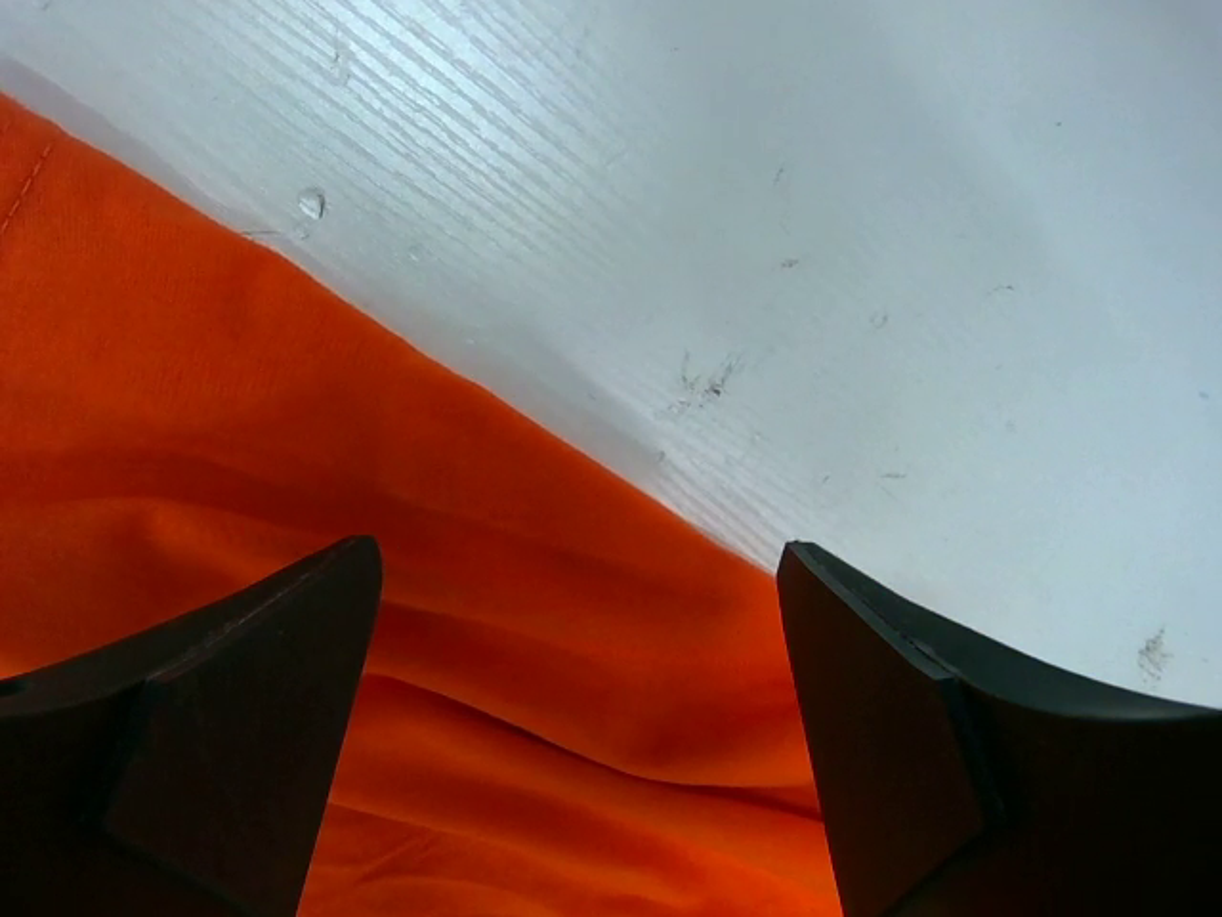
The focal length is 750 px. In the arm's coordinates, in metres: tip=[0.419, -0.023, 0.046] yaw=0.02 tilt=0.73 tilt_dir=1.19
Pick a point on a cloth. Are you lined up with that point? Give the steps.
Cloth: at (575, 744)
Going straight down, the gripper lands at: (544, 521)
Offset right in the picture ~ 0.007 m
Offset up in the picture ~ -0.059 m
Picture right, in the arm's axes = (cos(yaw), sin(yaw)) = (cos(0.02), sin(0.02)) = (1.000, 0.020)
Picture up, in the arm's axes = (-sin(yaw), cos(yaw)) = (-0.020, 1.000)
Move = offset right * picture right + offset up * picture up = 0.007 * (1.000, 0.020) + (-0.059) * (-0.020, 1.000) = (0.008, -0.059) m
Goal = tip + move = (0.419, -0.023) + (0.008, -0.059) = (0.427, -0.082) m
Distance to move = sqrt(0.008**2 + (-0.059)**2) = 0.060 m
Lined up (within 0.02 m)? 0.060 >= 0.02, so no
